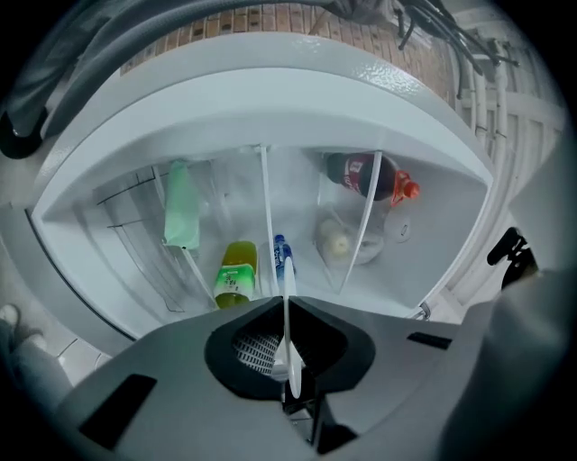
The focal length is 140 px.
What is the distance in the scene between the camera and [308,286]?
0.43 meters

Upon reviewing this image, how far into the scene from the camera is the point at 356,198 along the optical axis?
0.53 m

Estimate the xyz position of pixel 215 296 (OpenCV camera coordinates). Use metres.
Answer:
(-0.170, 0.161, 0.289)

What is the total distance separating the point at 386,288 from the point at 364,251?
0.510 feet

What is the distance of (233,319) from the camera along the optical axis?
66 mm

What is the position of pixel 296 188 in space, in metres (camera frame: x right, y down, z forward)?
(0.037, -0.156, 0.494)

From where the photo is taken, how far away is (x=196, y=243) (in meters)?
0.24

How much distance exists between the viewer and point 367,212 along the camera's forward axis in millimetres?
251

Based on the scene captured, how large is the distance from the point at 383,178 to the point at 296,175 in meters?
0.30

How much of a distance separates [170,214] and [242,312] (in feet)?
0.64

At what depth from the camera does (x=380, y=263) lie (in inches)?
17.72

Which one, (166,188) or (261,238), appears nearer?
(166,188)

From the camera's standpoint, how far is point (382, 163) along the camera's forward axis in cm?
22.1

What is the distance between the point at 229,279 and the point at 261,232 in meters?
0.27

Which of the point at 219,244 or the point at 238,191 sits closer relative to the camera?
the point at 238,191

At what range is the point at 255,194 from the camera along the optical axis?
482 mm

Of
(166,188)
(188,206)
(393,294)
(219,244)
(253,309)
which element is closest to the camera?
(253,309)

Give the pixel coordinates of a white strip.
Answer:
(288, 361)
